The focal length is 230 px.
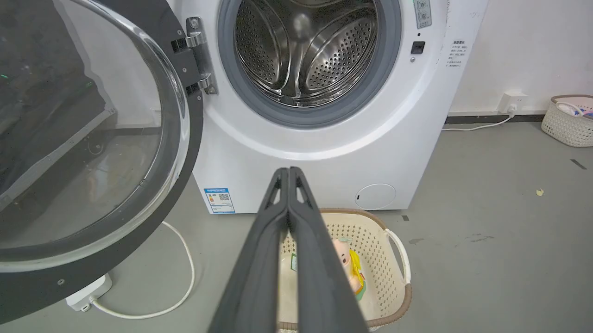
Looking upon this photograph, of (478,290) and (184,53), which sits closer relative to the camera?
(184,53)

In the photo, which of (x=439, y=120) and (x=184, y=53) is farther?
(x=439, y=120)

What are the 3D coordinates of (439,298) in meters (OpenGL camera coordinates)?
(0.342, -0.323, -0.514)

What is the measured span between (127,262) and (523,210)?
3.969 feet

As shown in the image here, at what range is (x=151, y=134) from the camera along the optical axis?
14.05 inches

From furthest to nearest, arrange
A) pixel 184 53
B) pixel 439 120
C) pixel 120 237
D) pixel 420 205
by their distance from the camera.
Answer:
pixel 420 205 > pixel 439 120 > pixel 184 53 > pixel 120 237

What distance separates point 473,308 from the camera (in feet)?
1.603

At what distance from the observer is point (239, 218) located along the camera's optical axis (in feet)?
2.355

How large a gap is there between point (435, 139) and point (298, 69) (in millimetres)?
506

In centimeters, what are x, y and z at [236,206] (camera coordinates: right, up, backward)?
(-16.9, -13.6, -67.1)

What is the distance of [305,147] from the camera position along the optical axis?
55.7 cm

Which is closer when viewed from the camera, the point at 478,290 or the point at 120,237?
the point at 120,237

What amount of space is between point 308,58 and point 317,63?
1.42 inches

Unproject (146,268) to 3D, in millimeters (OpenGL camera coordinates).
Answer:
(-400, -295, -602)

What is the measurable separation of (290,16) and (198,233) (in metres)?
0.733

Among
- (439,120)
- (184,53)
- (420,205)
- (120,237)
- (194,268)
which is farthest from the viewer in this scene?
(420,205)

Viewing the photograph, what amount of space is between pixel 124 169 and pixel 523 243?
3.185ft

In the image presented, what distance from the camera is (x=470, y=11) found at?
14.22 inches

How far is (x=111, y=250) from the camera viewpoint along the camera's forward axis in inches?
13.27

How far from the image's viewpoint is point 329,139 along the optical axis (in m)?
0.542

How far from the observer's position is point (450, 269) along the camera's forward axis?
22.12 inches

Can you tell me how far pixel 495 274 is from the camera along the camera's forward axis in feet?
1.777

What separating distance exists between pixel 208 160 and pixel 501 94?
4.269 ft
